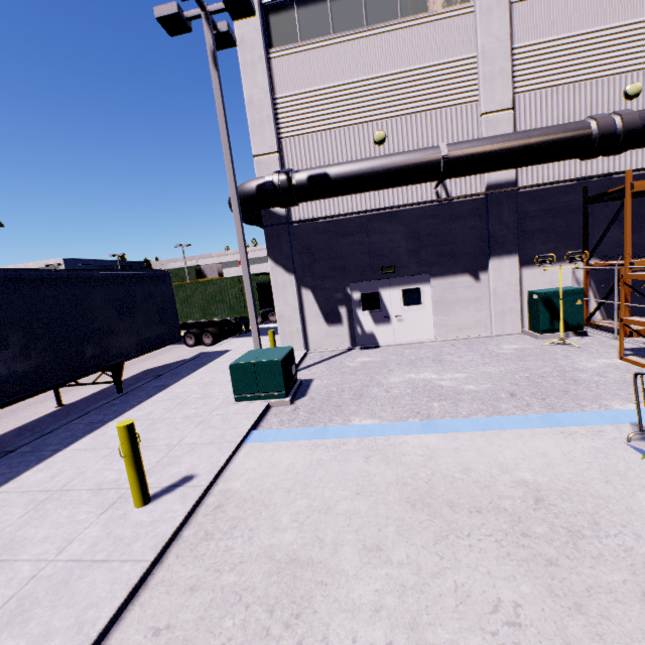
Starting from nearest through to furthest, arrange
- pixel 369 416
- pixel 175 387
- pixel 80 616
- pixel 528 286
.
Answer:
1. pixel 80 616
2. pixel 369 416
3. pixel 175 387
4. pixel 528 286

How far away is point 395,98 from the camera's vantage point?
36.7ft

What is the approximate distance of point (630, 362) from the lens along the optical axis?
766cm

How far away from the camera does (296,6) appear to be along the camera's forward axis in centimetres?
1124

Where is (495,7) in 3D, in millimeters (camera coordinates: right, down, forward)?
(5481, -9987, 10227)

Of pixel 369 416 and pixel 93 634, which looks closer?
pixel 93 634

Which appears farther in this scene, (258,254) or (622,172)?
(258,254)

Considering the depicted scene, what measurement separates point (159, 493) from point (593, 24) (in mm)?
16984

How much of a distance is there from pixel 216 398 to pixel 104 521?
168 inches

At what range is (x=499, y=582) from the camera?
9.50 feet

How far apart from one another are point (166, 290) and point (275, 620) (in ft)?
38.7

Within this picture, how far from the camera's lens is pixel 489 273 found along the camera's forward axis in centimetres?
1154

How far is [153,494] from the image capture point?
4.66 m

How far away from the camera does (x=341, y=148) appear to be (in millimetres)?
11656

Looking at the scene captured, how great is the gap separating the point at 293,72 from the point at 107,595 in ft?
46.8

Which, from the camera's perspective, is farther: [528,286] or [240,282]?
[240,282]

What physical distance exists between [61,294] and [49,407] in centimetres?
461

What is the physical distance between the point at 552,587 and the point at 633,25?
1561cm

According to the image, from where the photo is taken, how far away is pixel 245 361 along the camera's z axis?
7773mm

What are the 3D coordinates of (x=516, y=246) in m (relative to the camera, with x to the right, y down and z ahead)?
(6.75, -2.65, 11.23)

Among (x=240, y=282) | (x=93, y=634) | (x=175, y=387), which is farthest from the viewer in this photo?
(x=240, y=282)

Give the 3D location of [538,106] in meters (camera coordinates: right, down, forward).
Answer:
(7.15, -7.15, 10.67)

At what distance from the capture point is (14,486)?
17.6ft
